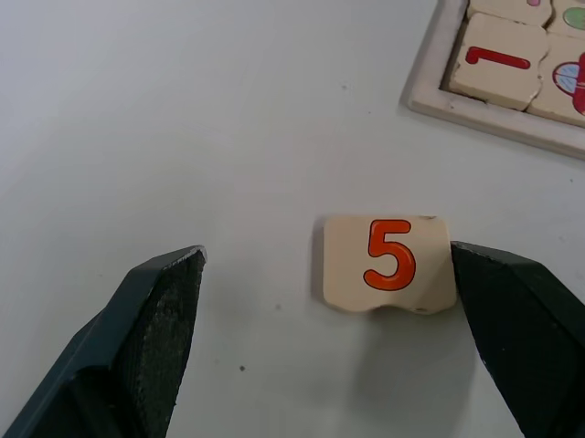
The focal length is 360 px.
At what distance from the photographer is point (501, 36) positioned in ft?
0.414

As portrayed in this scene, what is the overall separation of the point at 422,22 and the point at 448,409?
134 millimetres

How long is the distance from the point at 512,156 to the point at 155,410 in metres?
0.121

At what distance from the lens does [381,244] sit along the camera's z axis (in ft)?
0.342

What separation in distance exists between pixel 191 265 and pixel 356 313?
4.6 centimetres

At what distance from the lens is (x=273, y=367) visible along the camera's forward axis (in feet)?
0.312

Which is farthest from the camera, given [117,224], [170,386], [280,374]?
[117,224]

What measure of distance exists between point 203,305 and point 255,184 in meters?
0.041

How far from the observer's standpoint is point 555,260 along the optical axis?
101 millimetres

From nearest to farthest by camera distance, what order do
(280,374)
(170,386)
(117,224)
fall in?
(170,386) < (280,374) < (117,224)

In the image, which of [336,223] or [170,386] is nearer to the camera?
[170,386]

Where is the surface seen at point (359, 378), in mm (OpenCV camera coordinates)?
(17, 41, 93)

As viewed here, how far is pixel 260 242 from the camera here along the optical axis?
0.358 feet

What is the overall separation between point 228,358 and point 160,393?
0.094 ft

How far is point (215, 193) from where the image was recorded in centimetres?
11.7

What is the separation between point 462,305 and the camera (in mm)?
95

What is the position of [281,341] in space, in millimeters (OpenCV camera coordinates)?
(-3, 33, 98)

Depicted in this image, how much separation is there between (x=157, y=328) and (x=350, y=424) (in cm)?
5.4

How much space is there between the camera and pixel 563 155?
4.45 inches

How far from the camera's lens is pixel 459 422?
0.087 m

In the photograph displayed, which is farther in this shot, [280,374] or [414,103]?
[414,103]

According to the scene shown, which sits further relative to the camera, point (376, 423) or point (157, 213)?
point (157, 213)

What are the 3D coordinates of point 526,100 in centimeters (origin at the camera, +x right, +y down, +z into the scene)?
(7.6, -3.9, 11.6)
